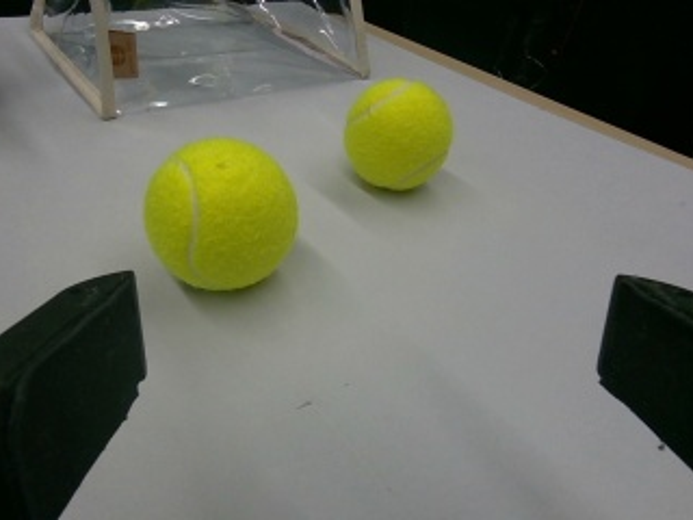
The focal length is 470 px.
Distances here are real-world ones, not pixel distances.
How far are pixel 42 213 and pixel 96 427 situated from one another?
0.219 m

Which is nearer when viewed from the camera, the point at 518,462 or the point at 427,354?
the point at 518,462

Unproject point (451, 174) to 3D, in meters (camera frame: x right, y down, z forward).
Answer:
(0.073, -0.060, 0.333)

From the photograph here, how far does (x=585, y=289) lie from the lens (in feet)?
0.833

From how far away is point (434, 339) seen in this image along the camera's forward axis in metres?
0.213

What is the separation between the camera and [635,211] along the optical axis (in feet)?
1.072

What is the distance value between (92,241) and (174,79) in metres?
0.224

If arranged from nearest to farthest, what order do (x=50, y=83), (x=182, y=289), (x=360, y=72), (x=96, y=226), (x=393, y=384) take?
(x=393, y=384), (x=182, y=289), (x=96, y=226), (x=50, y=83), (x=360, y=72)

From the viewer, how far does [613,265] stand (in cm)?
27.5

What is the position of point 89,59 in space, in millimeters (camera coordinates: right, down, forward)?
(-230, -180, 412)

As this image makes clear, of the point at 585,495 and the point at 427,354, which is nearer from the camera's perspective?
the point at 585,495

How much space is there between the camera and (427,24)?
1.554 metres

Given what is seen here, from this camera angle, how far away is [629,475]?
0.174m

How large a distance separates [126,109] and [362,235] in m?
0.217

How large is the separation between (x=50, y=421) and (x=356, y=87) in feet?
1.388

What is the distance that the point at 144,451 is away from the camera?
156mm

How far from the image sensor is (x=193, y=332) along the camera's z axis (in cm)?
19.8

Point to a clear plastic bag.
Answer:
(198, 42)
